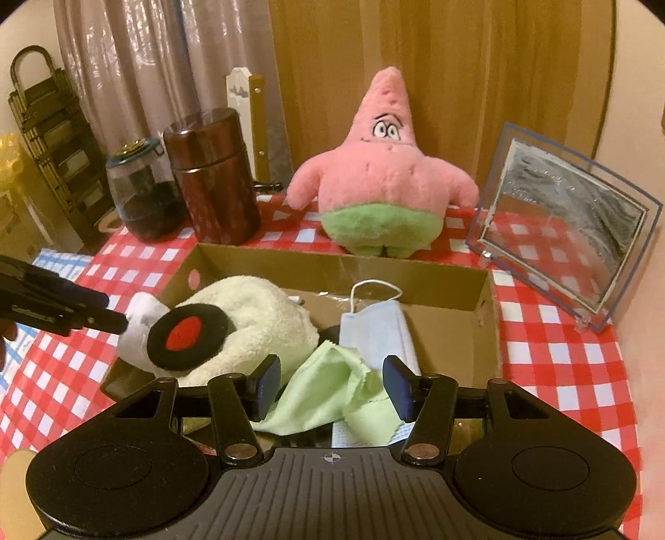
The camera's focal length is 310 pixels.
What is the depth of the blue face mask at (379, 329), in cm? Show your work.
Actual size ≈ 6.4 cm
Edges: (339, 339), (406, 323)
Size in the image = √((406 - 339)² + (339 - 323)²) = 69 px
Distance = focal length × actual size / size in the image = 310 × 6.4 / 69 = 28.8 cm
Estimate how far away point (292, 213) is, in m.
0.492
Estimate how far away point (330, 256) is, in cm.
32.1
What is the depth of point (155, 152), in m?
0.399
